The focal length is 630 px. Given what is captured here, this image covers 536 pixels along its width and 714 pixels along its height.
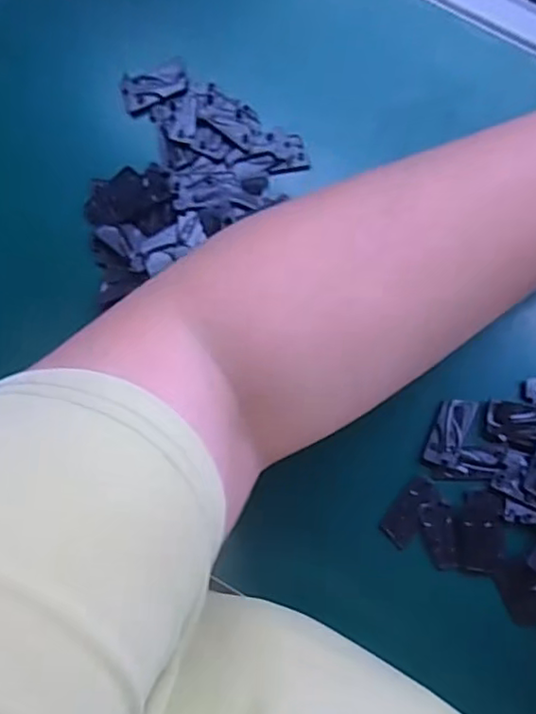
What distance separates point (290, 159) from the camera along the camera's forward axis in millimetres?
339

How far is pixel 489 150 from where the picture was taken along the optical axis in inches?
9.19

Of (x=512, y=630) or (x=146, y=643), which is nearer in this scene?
(x=146, y=643)

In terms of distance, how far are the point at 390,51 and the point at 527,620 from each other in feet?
0.947

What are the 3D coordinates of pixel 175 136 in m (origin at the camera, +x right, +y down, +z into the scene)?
(-0.047, -0.107, 0.343)

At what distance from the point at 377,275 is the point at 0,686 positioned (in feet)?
0.532

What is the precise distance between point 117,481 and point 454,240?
0.137 metres

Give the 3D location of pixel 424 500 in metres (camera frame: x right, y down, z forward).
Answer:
(0.077, 0.072, 0.306)

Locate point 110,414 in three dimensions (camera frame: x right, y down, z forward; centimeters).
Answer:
(-4.3, 1.6, 17.0)

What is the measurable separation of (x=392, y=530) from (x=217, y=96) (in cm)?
23.4

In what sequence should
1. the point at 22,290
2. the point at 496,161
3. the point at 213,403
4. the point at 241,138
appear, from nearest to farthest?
the point at 213,403 → the point at 496,161 → the point at 241,138 → the point at 22,290

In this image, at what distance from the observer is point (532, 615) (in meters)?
0.291

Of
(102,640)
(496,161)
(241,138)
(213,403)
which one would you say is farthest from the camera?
(241,138)

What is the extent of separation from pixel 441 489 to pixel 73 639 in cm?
22.1

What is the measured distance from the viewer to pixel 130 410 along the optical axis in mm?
175

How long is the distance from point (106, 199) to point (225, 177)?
6.2 centimetres

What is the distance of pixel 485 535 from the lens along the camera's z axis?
0.299 meters

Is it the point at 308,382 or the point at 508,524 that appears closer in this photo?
the point at 308,382

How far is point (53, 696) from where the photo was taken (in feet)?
0.388

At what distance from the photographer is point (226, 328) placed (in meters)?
0.207

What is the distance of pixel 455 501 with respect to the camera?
0.305 meters

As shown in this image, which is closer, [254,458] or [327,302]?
[327,302]

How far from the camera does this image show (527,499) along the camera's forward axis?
0.977ft
